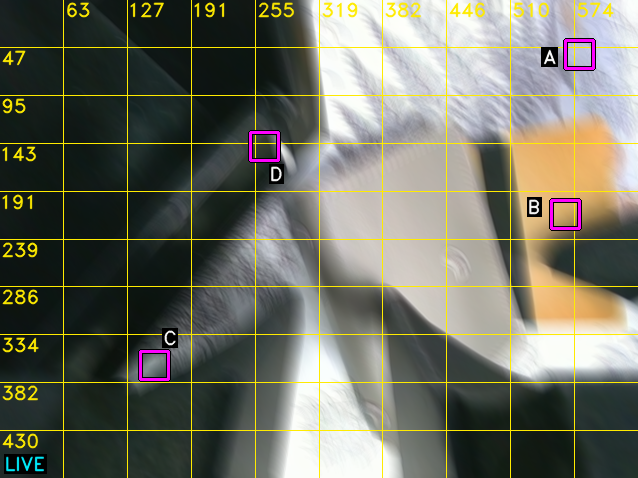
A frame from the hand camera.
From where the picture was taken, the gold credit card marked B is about 6 in away.
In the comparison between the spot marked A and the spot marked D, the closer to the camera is the spot marked D.
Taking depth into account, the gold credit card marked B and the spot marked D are 5 in apart.
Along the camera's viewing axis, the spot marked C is 5 in out.
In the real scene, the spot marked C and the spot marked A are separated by 10 in, point to point.
